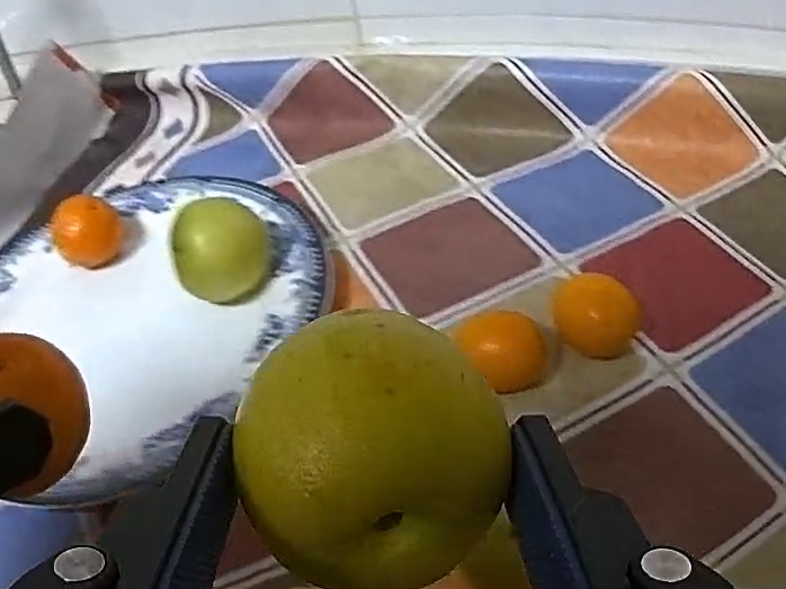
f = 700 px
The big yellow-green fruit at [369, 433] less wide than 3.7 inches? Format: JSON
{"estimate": true}
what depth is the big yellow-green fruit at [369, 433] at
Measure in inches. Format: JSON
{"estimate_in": 3.9}
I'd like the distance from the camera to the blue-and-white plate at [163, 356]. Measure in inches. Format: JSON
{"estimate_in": 12.0}
